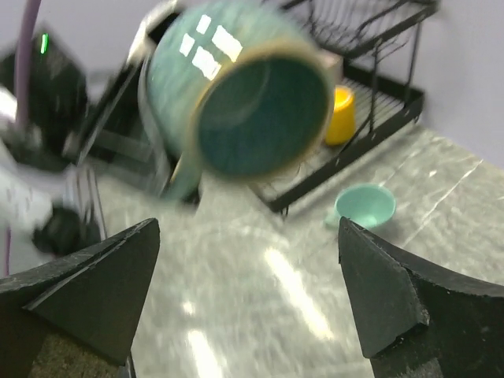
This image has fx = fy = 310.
Please estimate the fingertips' distance from the teal cup at (236,94). Reply in plain English. -> 8.3 cm, roughly.
